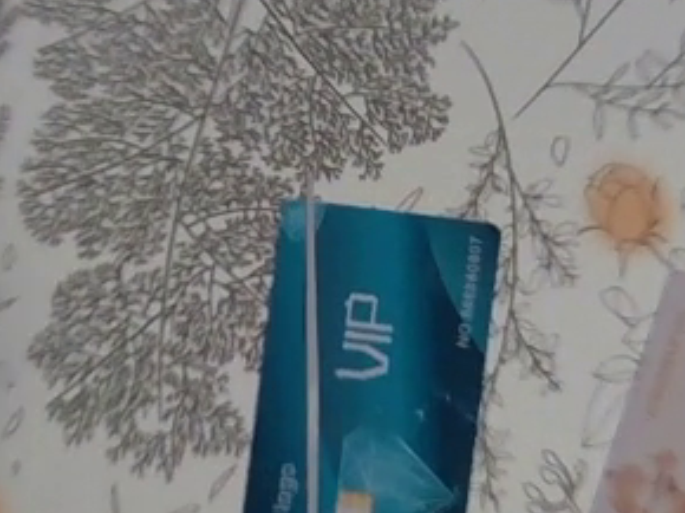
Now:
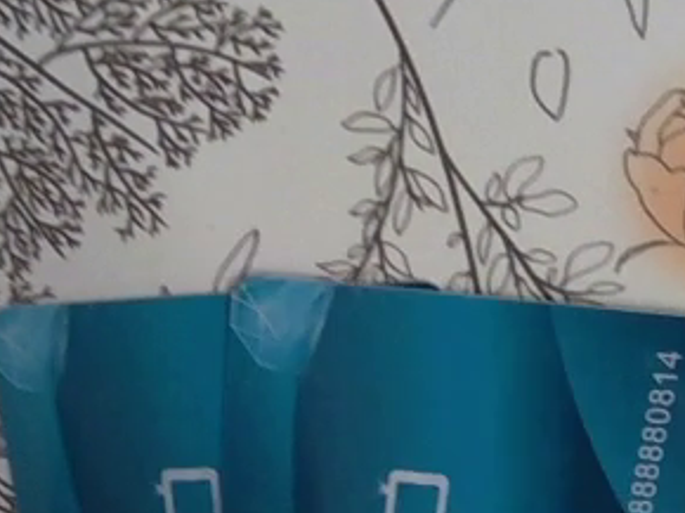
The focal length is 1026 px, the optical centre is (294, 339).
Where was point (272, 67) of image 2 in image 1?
[444, 119]
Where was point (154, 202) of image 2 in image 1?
[379, 166]
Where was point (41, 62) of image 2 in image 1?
[344, 96]
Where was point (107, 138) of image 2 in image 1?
[365, 134]
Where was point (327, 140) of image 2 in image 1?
[461, 155]
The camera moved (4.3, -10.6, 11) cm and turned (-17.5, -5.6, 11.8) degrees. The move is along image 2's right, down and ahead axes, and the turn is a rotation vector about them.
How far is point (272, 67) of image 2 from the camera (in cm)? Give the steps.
In image 1: (444, 119)
Lens distortion: small
Corrected for the turn = (444, 119) rotated by (17.5, 5.6, -11.8) degrees = (484, -293)
Shift in y = -293 − 67 = -360 px
Pixels from centre = -293 − 339 = -632 px
Depth = (focal length × move down − pixels from centre × move ahead) ÷ shift = (1026 × (-10.6) − (-632) × 11) ÷ (-360) = (-10875.6 − (-6952)) ÷ (-360) = -3923.6 ÷ (-360) = 10.9 cm
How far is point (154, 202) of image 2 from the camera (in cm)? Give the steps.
In image 1: (379, 166)
Lens distortion: small
Corrected for the turn = (379, 166) rotated by (17.5, 5.6, -11.8) degrees = (419, -215)
Shift in y = -215 − 202 = -417 px
Pixels from centre = -215 − 339 = -554 px
Depth = (focal length × move down − pixels from centre × move ahead) ÷ shift = (1026 × (-10.6) − (-554) × 11) ÷ (-417) = (-10875.6 − (-6094)) ÷ (-417) = -4781.6 ÷ (-417) = 11.5 cm
